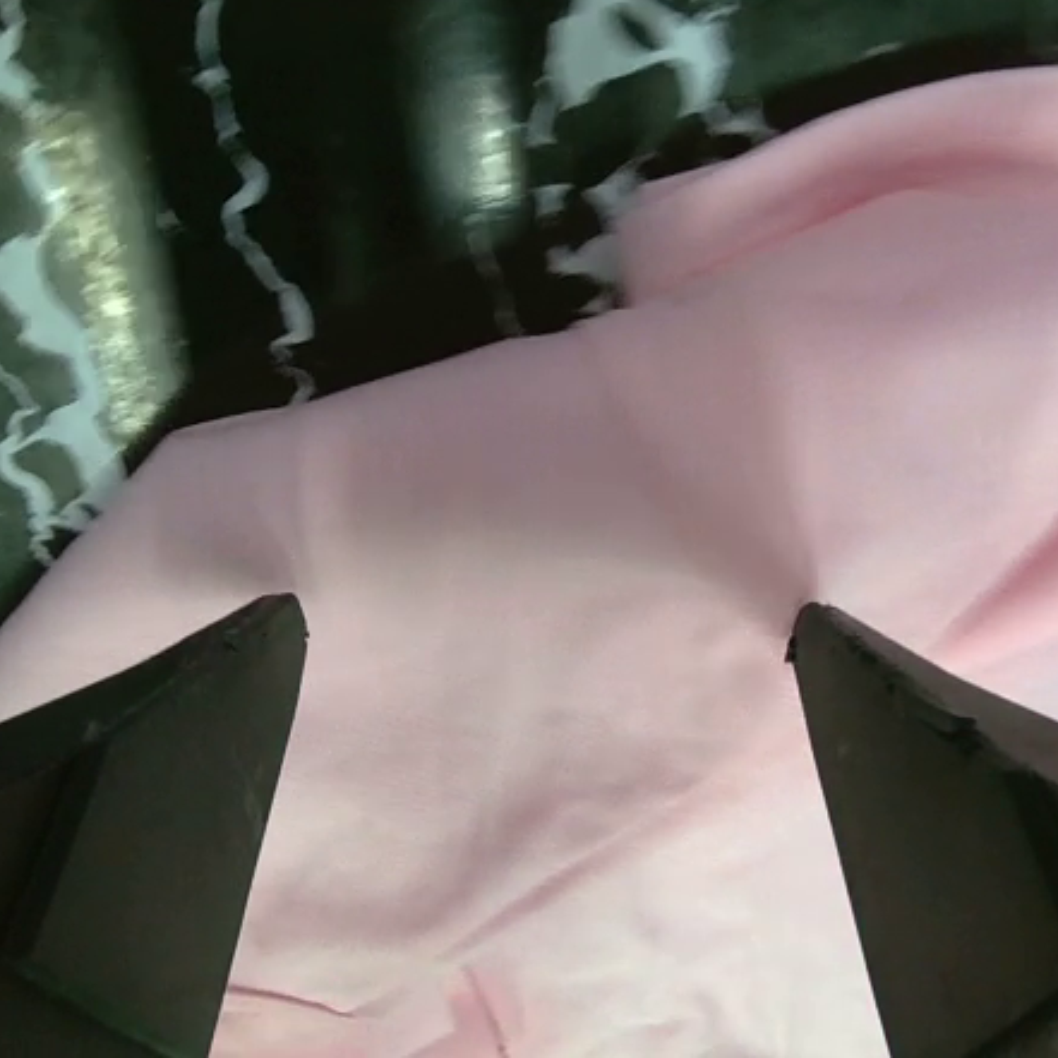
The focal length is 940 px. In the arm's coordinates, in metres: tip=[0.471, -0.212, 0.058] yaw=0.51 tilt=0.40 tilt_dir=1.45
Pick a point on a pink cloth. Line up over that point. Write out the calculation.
Pink cloth: pixel (960, 368)
Where the gripper would land: (533, 568)
Gap right in the picture ≈ 0.067 m
Gap up in the picture ≈ 0.034 m
Picture right, in the arm's axes = (cos(yaw), sin(yaw)) = (cos(0.51), sin(0.51)) = (0.873, 0.488)
Picture up, in the arm's axes = (-sin(yaw), cos(yaw)) = (-0.488, 0.873)
Move = gap right · picture right + gap up · picture up = 0.067 · (0.873, 0.488) + 0.034 · (-0.488, 0.873) = (0.042, 0.062) m
Goal = tip + move = (0.471, -0.212) + (0.042, 0.062) = (0.513, -0.150) m
Distance to move = √(0.042² + 0.062²) = 0.075 m
Already lined up (within 0.02 m)? 0.075 ≥ 0.02, so no
